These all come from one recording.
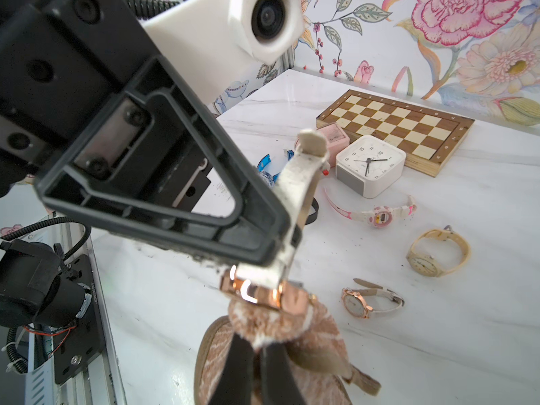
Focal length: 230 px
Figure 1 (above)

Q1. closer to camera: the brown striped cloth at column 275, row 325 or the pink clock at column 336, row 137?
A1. That's the brown striped cloth.

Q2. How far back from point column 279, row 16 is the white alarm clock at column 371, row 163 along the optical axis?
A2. The white alarm clock at column 371, row 163 sits 288 millimeters further back.

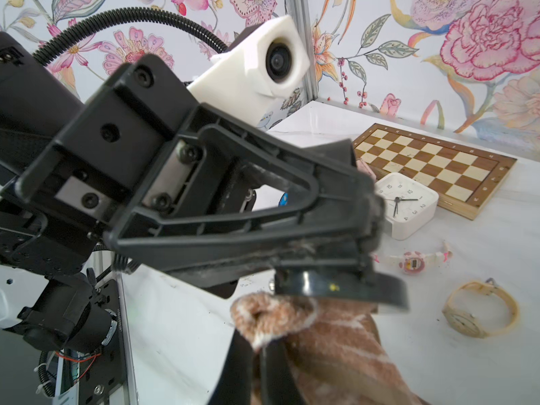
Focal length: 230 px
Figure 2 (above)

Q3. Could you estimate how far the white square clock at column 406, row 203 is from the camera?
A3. Estimated at 378 millimeters.

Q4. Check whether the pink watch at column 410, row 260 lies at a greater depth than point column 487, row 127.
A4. No

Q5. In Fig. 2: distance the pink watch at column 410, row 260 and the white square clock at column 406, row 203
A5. They're about 90 millimeters apart.

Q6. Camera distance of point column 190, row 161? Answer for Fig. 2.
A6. It's 84 millimeters away.

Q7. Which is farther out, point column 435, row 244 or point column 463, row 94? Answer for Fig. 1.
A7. Point column 463, row 94 is the more distant one.

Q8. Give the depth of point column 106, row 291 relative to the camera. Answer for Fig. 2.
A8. It's roughly 443 millimeters from the lens.

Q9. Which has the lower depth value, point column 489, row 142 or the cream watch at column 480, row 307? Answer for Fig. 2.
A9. the cream watch at column 480, row 307

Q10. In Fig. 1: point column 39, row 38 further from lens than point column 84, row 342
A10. No

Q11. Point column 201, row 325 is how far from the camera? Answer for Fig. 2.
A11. Around 364 millimeters.

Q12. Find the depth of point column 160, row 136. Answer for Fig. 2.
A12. I'd estimate 89 millimeters.

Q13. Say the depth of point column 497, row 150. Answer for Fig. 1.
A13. Around 398 millimeters.

